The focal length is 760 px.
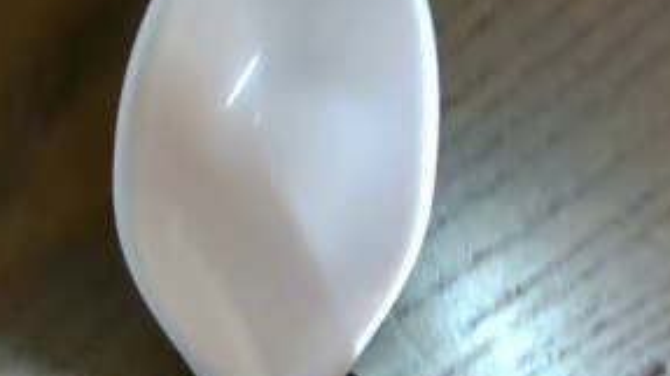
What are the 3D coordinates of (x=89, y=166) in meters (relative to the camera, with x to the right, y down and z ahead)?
(-0.028, -0.002, 0.083)

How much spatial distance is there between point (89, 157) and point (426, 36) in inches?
1.52

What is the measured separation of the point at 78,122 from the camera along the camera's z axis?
8.0 cm

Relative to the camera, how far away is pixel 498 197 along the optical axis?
9.2 centimetres

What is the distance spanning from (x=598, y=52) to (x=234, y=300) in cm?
4.8

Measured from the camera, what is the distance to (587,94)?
0.087 metres

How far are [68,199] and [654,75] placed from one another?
6.7cm

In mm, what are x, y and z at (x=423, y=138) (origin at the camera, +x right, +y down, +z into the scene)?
(9, -5, 77)

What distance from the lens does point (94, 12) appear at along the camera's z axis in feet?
0.248

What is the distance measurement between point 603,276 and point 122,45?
0.065 meters

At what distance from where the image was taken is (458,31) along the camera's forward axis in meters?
0.082

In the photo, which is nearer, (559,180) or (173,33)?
(173,33)

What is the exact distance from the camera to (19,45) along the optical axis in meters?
0.076

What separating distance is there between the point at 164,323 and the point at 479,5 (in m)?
0.048

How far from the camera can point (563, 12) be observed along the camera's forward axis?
83 millimetres

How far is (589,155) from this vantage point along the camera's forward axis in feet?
0.298

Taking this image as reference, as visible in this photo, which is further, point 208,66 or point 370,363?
point 370,363

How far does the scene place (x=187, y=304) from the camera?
0.081 m

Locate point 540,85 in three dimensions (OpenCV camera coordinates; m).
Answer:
(0.023, -0.012, 0.086)

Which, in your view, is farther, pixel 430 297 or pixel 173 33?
pixel 430 297

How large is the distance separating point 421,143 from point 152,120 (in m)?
0.027
